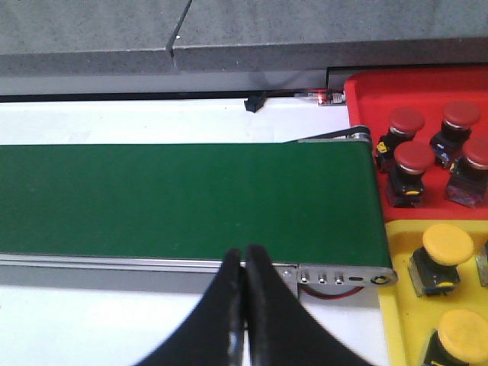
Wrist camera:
> Okay, the yellow button @ <447, 244> versus the red tray @ <375, 93>: which one's closer to the camera? Tell me briefly.
The yellow button, by the look of it.
> Can I get the width of the red button @ <407, 120>? Tell me briefly.
Something like 3.6 centimetres.
> Camera-wise, the red button @ <407, 120> or the yellow tray @ <410, 316>, which is closer? Tell me briefly.
The yellow tray sits closer.
